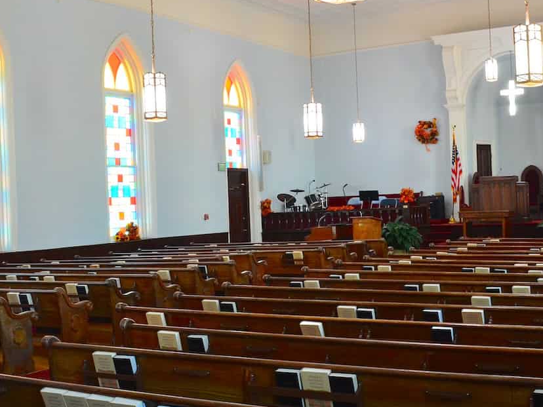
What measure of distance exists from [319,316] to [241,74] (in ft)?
38.4

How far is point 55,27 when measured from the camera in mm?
11742

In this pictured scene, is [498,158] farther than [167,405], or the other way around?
[498,158]

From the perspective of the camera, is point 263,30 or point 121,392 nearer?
point 121,392

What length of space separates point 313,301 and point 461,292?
3.37 ft

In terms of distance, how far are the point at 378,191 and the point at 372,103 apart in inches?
80.6

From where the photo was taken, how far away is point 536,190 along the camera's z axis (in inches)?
777

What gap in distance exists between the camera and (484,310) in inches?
165

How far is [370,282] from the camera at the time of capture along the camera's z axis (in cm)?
582

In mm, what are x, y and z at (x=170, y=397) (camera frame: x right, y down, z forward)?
(-331, 637, 2507)

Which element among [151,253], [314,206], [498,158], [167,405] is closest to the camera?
[167,405]

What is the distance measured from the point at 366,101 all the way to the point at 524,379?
606 inches

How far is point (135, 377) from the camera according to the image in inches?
135

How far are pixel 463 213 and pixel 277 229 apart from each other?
157 inches

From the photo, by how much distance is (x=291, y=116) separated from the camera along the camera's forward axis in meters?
17.4

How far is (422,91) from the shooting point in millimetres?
16978

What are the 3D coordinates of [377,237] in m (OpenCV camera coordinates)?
(1.84, 0.59, 13.10)

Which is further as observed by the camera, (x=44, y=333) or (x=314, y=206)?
(x=314, y=206)

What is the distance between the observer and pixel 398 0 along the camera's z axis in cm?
1654

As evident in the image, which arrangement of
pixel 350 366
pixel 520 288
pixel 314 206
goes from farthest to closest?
pixel 314 206 > pixel 520 288 > pixel 350 366

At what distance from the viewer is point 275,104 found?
1684 cm

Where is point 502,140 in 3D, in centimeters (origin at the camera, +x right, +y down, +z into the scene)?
(622, -170, 2022)

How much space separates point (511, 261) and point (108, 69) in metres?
8.31
